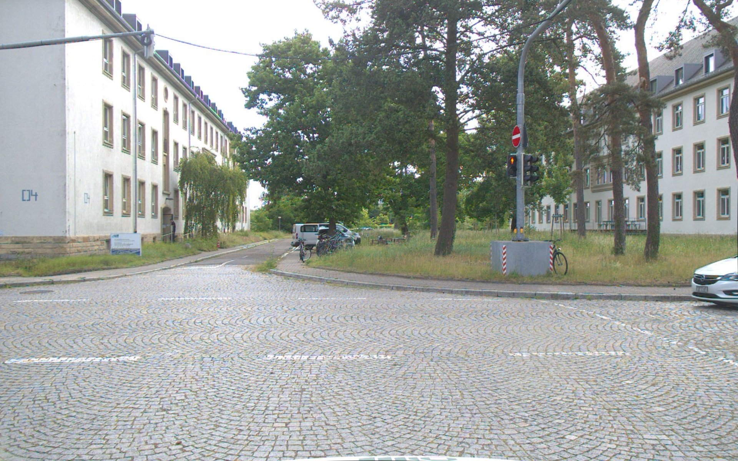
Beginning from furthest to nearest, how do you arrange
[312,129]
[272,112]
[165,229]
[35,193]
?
[165,229], [312,129], [272,112], [35,193]

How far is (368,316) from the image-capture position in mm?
10549

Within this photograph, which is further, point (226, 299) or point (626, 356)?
point (226, 299)

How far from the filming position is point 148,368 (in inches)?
267

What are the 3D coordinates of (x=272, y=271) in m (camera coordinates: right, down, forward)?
(-3.75, 1.56, 22.63)

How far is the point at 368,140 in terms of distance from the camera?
20.3 metres

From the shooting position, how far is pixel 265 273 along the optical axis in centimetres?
2195

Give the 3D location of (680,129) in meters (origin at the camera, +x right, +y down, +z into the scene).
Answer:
(24.66, -7.48, 50.12)

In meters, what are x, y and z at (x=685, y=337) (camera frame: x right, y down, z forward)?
(4.37, 1.49, 8.73)

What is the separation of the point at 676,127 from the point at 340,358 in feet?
166

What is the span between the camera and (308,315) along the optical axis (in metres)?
10.7

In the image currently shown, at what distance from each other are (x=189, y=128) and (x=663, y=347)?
48825 millimetres

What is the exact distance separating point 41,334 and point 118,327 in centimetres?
109

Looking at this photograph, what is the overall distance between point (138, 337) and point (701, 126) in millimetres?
48743

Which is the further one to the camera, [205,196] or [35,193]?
[205,196]

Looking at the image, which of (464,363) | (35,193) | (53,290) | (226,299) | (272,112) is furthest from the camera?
(272,112)

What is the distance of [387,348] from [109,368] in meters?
3.29

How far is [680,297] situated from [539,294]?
3.16 m

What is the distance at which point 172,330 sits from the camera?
30.2 ft

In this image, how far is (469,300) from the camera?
13.2 meters

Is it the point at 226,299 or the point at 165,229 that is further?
the point at 165,229

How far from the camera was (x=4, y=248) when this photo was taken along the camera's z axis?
27267 millimetres

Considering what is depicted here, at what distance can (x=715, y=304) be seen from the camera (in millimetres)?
12787
